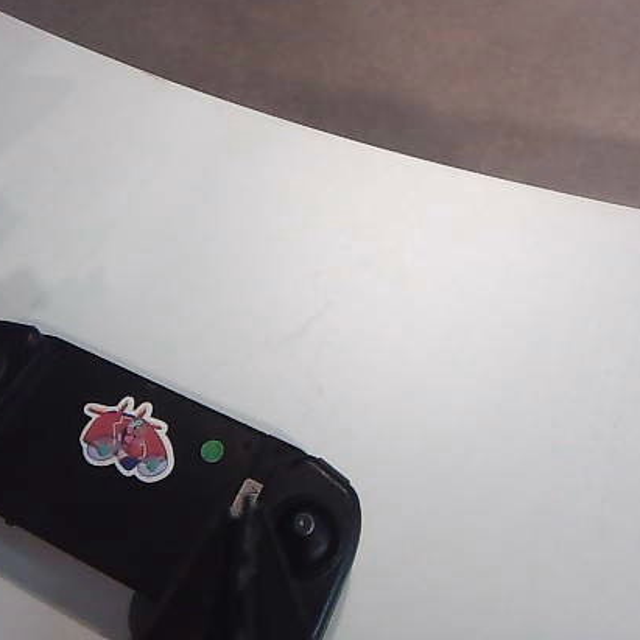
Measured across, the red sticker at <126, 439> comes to 3.9cm.
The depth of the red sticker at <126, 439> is 30.7cm.
